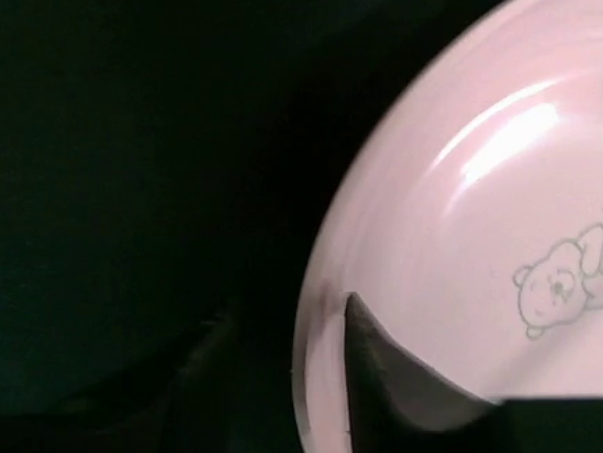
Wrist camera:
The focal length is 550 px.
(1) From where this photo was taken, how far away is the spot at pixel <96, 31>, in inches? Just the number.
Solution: 4.7
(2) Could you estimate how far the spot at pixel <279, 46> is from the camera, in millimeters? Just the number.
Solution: 130
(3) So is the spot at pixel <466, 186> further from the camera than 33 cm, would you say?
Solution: No
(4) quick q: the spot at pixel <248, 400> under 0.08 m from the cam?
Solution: No
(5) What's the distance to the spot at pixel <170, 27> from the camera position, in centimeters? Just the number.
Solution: 12.2
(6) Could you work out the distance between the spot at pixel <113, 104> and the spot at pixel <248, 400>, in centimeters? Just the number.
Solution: 9.2
